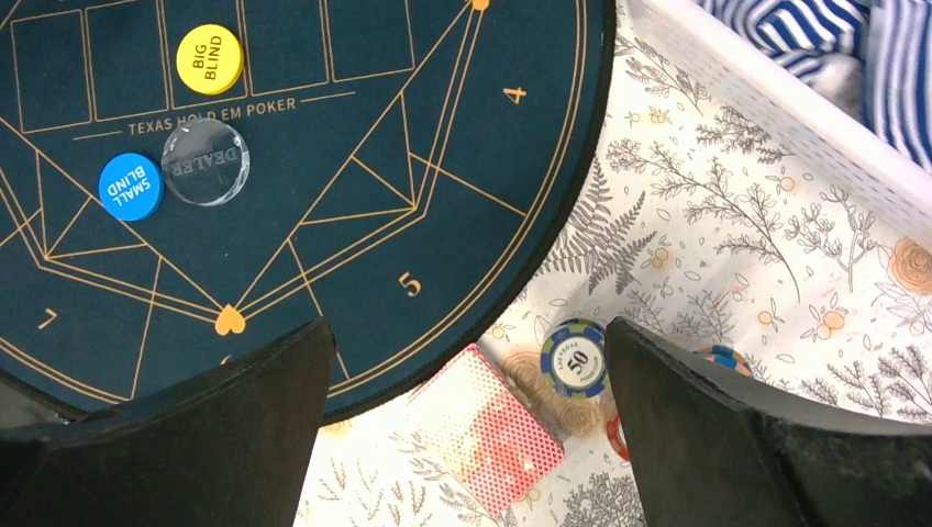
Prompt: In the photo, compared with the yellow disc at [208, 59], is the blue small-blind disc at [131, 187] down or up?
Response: down

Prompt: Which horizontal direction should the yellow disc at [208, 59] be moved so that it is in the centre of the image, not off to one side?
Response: right

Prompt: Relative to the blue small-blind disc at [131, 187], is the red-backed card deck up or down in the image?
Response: down

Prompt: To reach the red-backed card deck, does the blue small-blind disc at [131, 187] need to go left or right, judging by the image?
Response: right

